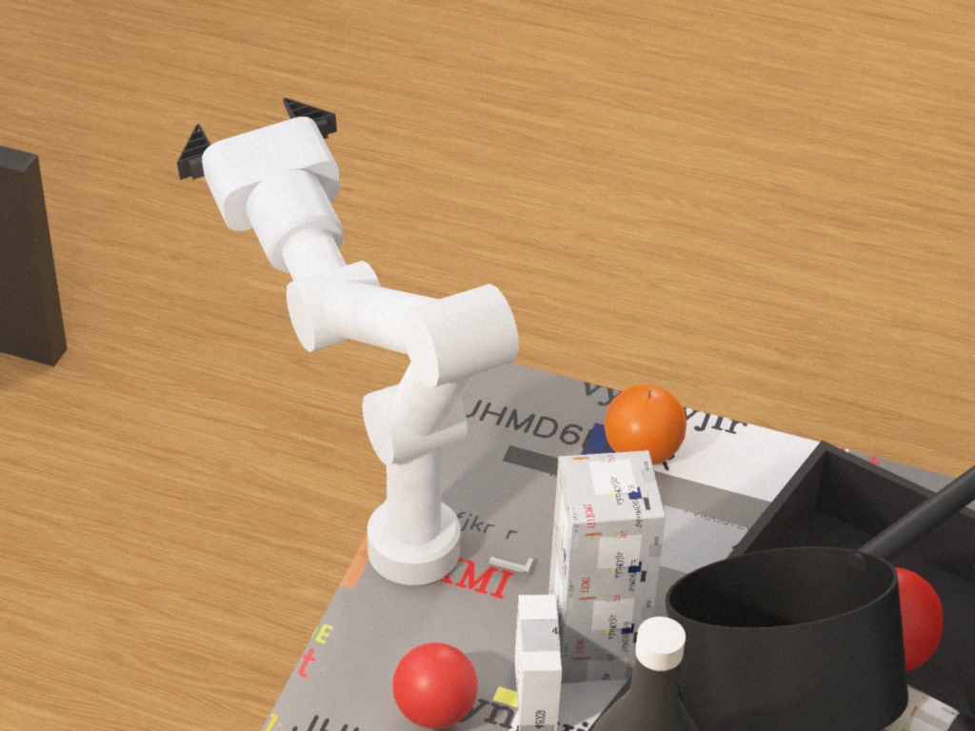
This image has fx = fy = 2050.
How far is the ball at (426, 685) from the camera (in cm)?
156.8
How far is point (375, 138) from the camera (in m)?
3.400
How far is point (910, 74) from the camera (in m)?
3.580
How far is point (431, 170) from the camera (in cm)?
333.9
